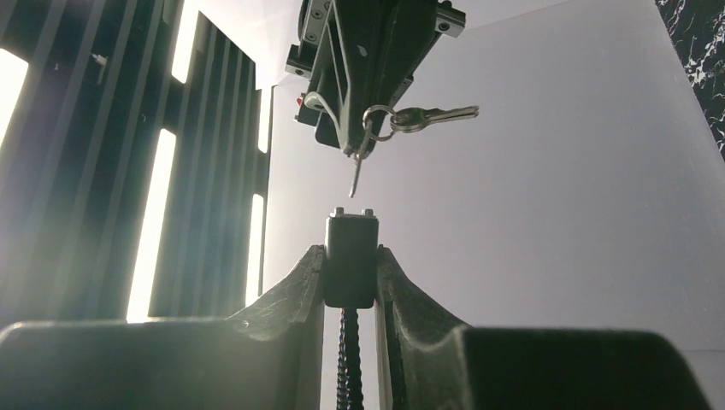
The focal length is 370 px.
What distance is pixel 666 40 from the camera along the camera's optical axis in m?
0.76

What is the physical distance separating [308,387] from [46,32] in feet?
7.61

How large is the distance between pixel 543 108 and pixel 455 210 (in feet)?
0.99

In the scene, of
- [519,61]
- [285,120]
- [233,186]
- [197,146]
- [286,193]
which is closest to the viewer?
[519,61]

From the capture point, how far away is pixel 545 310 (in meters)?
0.70

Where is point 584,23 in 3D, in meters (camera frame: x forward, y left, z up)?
(0.850, -0.532, 0.431)

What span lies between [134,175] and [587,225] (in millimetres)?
2195

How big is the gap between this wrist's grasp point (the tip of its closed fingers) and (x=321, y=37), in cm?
14.2

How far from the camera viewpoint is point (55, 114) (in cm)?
170.3

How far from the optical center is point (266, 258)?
3.150 ft

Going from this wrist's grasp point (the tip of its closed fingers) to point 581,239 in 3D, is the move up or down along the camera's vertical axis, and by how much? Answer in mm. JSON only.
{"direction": "down", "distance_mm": 43}

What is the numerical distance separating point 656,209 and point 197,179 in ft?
8.22

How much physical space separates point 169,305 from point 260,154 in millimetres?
1553

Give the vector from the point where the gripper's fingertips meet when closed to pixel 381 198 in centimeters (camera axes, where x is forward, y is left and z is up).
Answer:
(74.5, -6.5, 4.2)

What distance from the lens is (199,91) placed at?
267.8 centimetres

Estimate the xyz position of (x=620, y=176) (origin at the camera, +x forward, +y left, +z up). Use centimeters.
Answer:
(72.3, -52.3, 6.4)

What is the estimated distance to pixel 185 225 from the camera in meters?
2.38

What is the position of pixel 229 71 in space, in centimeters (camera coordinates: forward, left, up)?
(306.6, 105.2, 114.4)

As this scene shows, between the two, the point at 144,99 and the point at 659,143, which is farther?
the point at 144,99

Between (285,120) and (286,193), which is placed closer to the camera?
(286,193)

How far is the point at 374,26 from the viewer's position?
0.530 ft

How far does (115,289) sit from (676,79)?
90.36 inches

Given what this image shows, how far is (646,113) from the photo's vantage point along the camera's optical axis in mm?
743

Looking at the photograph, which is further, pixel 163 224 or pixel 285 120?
pixel 163 224

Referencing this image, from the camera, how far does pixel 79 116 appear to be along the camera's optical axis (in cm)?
182.0

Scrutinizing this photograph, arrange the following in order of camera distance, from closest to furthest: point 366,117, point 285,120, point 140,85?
point 366,117, point 285,120, point 140,85

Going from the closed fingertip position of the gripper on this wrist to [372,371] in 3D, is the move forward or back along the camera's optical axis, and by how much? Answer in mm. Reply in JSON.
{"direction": "back", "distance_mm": 99}
